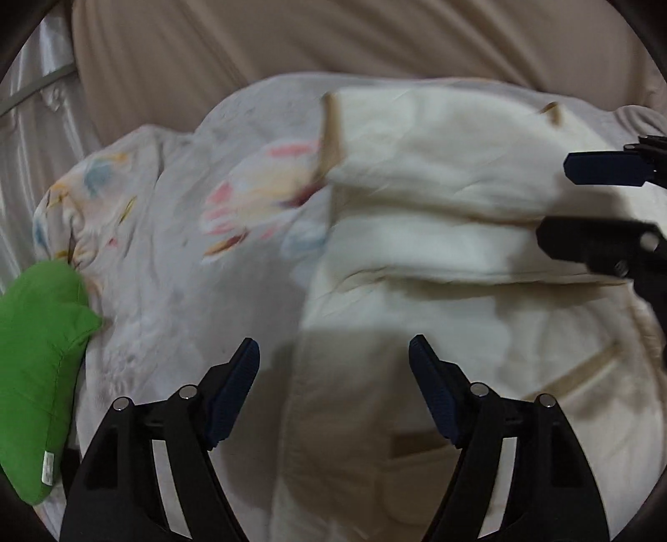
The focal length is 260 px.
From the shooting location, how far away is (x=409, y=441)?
103 millimetres

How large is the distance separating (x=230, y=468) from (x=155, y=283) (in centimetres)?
20.0

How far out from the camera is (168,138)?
424 millimetres

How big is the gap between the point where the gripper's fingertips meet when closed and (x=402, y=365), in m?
0.040

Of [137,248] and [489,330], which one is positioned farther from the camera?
[137,248]

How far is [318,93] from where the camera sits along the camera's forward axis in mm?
353

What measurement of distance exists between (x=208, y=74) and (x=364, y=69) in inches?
11.94

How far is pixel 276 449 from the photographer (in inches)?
4.41

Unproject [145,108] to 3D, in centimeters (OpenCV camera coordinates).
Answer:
(-41.5, -36.4, 36.9)

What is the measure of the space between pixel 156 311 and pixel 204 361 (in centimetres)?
9.0

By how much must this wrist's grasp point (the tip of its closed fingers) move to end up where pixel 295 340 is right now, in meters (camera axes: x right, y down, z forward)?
(-0.023, 0.008, 0.027)

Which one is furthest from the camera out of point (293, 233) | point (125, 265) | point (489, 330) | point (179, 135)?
point (179, 135)

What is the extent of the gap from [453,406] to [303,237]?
0.178 metres

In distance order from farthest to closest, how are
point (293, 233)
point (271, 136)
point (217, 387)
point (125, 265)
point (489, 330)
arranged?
point (271, 136), point (125, 265), point (293, 233), point (489, 330), point (217, 387)

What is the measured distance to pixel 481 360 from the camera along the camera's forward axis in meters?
0.122

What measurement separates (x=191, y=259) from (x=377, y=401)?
0.218m

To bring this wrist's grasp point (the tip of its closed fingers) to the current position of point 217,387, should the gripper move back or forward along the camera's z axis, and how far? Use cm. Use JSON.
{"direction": "back", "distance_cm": 5.6}

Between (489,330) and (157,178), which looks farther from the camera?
(157,178)

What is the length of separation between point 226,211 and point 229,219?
0.018 m

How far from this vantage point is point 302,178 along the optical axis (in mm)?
274

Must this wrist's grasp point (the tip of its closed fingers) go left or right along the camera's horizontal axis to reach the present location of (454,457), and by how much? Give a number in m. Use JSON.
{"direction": "right", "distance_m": 0.060}

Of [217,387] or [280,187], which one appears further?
[280,187]

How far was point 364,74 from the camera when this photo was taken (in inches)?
14.60

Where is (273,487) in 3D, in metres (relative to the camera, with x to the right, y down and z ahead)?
(-0.031, 0.112, 0.096)

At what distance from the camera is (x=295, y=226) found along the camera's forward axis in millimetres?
230

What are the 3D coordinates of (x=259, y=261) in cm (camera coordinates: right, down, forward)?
(-6.1, -0.9, 21.0)

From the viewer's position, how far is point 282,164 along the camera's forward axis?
0.960ft
